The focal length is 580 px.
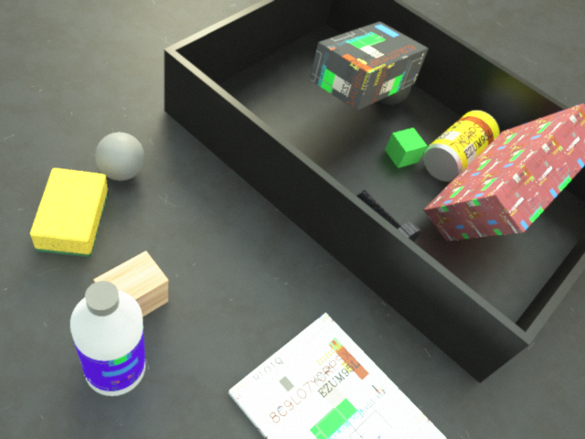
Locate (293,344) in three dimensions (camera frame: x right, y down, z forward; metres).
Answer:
(0.001, 0.152, 0.704)

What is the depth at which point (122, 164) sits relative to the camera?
764 millimetres

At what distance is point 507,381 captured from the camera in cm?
73.9

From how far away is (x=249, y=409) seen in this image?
2.128 ft

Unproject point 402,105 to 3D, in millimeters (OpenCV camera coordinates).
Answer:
(189, -196, 1004)

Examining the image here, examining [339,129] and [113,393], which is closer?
[113,393]

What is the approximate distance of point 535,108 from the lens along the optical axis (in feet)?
2.997

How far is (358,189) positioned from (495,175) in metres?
0.200

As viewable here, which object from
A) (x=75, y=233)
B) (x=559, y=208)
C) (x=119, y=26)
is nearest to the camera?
(x=75, y=233)

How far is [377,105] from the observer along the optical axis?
0.993 meters

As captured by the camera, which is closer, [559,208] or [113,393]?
[113,393]

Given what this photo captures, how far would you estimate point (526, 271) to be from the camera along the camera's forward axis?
84.3 cm

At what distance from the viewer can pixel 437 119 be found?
999mm

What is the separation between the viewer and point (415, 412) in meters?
0.684

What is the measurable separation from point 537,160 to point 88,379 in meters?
0.593

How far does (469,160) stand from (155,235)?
47.6 centimetres

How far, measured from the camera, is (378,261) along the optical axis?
735 mm

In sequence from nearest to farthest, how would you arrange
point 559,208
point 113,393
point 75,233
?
1. point 113,393
2. point 75,233
3. point 559,208

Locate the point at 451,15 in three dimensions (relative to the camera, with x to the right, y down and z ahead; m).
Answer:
(0.323, -0.417, 1.198)

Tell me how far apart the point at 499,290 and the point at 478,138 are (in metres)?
0.236

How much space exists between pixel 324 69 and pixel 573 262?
1.397ft

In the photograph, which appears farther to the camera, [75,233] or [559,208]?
[559,208]

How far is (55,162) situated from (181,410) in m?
0.400
